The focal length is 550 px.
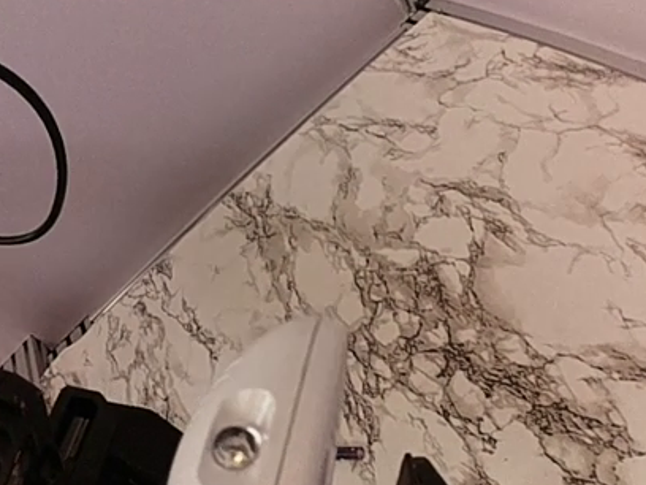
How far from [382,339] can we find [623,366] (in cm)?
19.1

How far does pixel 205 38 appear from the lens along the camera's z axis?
2.036 feet

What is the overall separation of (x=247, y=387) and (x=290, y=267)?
45.5cm

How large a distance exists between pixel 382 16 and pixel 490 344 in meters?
0.534

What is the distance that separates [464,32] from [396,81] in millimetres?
107

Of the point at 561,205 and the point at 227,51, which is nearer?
the point at 561,205

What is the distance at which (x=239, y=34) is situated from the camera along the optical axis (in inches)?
25.25

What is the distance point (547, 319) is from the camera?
38.1cm

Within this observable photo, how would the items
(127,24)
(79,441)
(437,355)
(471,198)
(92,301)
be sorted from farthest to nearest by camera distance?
(92,301) > (127,24) > (471,198) > (437,355) > (79,441)

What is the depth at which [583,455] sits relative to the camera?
0.315 metres

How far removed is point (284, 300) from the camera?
514 millimetres

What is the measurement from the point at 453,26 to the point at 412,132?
0.594 feet

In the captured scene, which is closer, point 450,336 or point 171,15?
point 450,336

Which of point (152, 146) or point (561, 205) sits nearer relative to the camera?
point (561, 205)

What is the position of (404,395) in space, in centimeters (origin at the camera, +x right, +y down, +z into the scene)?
(6.3, 11.6, 40.3)

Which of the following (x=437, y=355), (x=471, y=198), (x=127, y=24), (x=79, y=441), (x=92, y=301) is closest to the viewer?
(x=79, y=441)

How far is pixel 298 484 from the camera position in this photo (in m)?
0.069

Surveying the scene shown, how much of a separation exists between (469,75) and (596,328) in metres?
0.322

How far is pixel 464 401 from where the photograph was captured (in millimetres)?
378

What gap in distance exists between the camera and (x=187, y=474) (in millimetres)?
72

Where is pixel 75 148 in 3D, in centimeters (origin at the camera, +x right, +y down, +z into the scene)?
(-29.3, -11.0, 59.3)

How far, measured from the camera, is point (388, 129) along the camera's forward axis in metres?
0.578

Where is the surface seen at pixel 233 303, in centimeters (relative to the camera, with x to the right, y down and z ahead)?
(-8.9, 6.2, 54.2)
